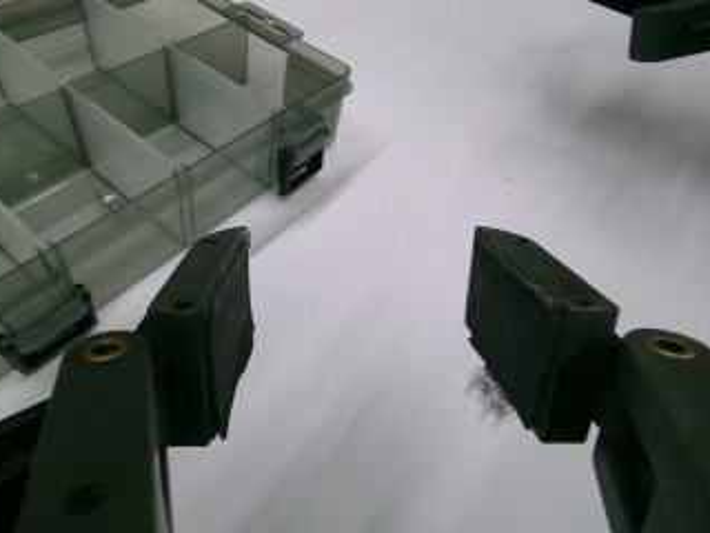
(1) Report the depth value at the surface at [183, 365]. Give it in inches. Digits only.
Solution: 2.8
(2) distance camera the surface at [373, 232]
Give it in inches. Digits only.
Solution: 8.4
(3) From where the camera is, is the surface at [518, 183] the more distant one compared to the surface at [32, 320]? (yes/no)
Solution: yes
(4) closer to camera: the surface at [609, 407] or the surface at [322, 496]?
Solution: surface at [609, 407]
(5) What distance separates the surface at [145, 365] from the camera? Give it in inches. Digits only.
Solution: 2.6
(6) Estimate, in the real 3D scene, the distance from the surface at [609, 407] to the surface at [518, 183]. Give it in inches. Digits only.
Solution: 7.7
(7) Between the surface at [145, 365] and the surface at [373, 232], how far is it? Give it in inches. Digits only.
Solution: 6.1
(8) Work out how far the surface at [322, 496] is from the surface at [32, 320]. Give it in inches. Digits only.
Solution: 3.9
